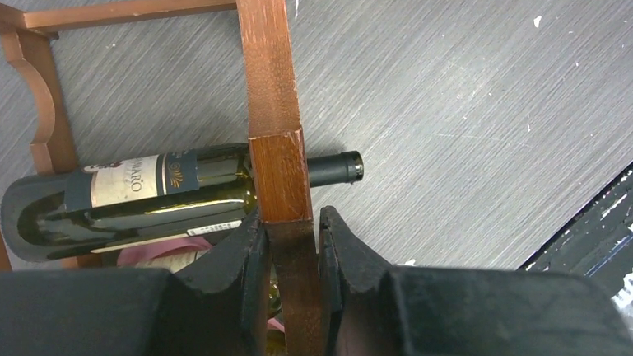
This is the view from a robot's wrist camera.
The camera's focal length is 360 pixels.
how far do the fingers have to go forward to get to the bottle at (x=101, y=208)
7.0 cm

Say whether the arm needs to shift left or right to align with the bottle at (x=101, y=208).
left

